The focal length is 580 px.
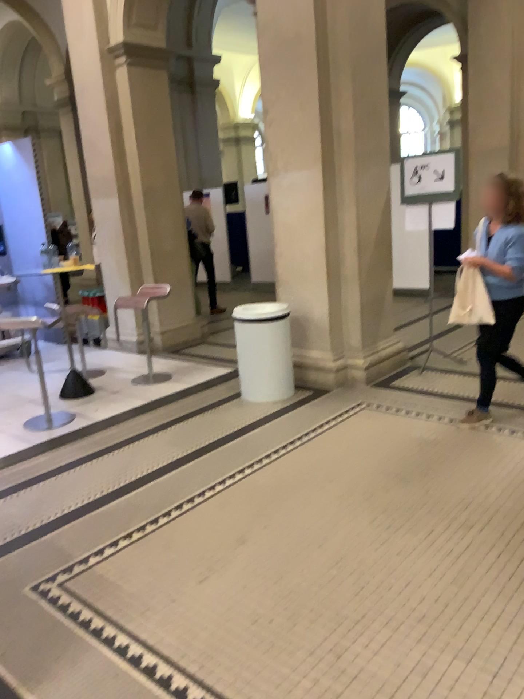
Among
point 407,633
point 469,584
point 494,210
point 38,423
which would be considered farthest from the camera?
point 38,423

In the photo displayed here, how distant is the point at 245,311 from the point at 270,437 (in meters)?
1.12

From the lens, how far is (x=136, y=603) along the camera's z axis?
7.64 feet

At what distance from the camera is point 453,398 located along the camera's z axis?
437 centimetres

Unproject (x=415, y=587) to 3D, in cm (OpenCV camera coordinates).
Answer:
(60, 94, 229)

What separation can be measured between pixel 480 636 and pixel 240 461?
5.95 ft

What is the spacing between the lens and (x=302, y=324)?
4.96m

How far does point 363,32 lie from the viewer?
4.41 meters

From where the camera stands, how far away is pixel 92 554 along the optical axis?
270 centimetres

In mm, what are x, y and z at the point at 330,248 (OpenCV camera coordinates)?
(536, -789, 4652)

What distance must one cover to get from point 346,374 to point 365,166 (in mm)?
1684

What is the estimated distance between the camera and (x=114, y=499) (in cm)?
321

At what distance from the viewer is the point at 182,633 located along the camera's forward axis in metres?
2.14

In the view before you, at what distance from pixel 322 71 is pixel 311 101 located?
0.22m

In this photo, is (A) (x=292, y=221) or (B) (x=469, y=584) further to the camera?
(A) (x=292, y=221)

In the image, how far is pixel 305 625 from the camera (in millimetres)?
2135

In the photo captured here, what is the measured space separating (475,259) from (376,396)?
1.41 m

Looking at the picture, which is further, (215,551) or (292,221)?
(292,221)

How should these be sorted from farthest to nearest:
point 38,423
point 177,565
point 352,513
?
point 38,423
point 352,513
point 177,565

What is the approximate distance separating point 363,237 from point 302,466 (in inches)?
84.3

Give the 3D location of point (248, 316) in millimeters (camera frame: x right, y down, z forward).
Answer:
(-114, -237, 4508)

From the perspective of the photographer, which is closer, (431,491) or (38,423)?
(431,491)

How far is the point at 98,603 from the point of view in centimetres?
234
